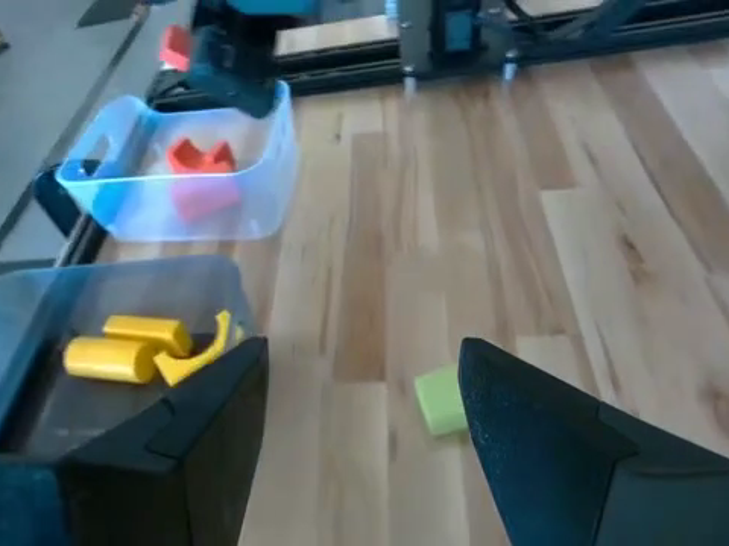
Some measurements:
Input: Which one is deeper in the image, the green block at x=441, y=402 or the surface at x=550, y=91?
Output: surface at x=550, y=91
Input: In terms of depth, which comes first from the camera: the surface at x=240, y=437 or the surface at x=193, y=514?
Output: surface at x=193, y=514
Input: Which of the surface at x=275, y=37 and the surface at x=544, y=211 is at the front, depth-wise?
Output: surface at x=275, y=37
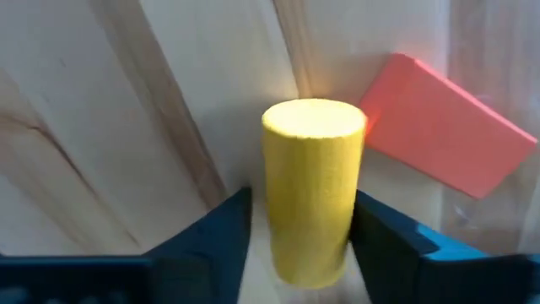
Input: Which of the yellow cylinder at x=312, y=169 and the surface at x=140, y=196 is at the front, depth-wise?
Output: yellow cylinder at x=312, y=169
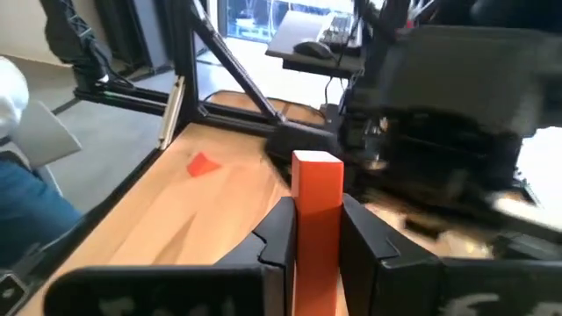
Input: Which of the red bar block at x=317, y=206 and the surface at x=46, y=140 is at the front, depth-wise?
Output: red bar block at x=317, y=206
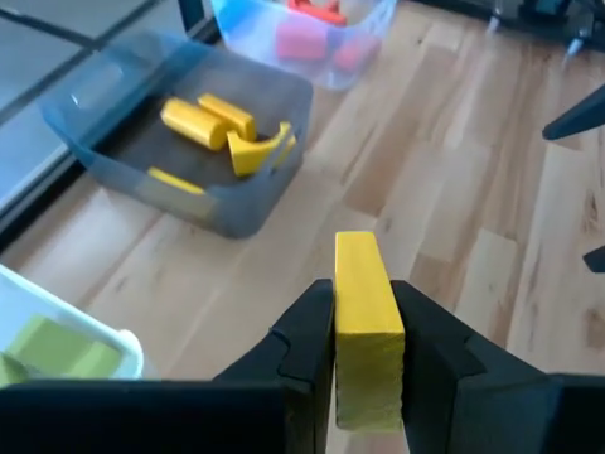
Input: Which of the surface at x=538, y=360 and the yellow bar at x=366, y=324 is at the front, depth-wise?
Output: yellow bar at x=366, y=324
